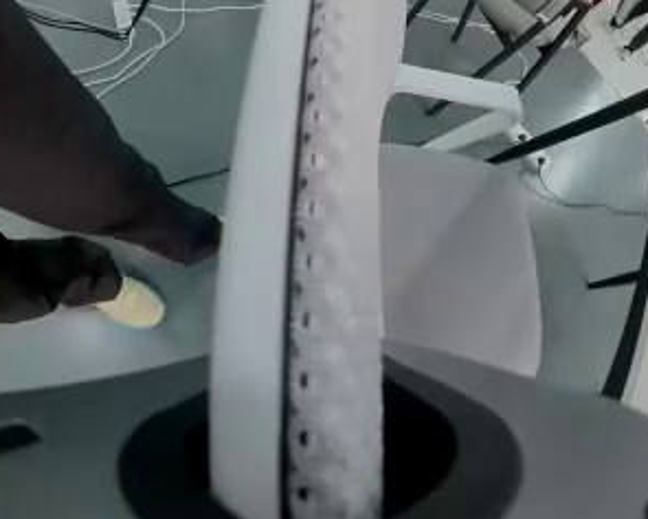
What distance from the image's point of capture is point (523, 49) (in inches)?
56.06

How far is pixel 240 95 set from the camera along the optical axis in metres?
0.954

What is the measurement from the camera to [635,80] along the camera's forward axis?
218.6 cm

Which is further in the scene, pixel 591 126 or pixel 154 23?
pixel 154 23

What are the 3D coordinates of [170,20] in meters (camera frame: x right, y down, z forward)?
(-0.566, -0.813, 0.920)

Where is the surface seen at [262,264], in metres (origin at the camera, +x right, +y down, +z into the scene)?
(-0.013, 0.001, 0.070)

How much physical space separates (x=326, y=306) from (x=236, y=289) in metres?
0.019

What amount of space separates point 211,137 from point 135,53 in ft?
1.380

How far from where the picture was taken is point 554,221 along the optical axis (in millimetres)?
1195

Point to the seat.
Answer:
(468, 247)

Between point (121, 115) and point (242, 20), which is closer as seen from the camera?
point (121, 115)

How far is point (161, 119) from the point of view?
0.876m

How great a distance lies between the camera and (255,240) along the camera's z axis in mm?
71

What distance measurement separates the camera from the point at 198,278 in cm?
86.2

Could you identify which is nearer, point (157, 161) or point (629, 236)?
point (157, 161)

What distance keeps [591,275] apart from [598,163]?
25.47 inches

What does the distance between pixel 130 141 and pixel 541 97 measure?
181.8 centimetres

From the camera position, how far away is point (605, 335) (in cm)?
116.8
